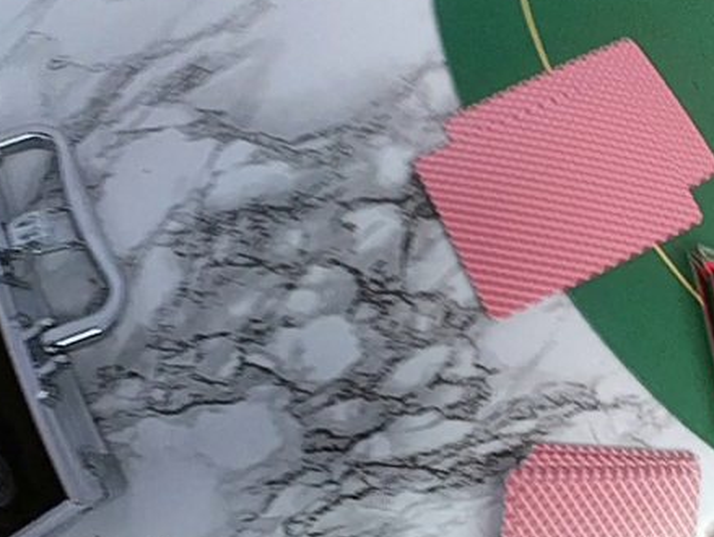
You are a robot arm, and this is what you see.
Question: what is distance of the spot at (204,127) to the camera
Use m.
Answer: 0.209 metres.

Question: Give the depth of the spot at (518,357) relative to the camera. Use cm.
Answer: 17.4 centimetres.

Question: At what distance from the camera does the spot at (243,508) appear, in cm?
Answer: 17.8 centimetres.

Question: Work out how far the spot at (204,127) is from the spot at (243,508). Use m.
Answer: 0.144 metres.

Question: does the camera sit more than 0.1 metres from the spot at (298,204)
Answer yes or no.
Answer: Yes.

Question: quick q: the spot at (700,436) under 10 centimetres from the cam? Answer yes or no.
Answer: No.

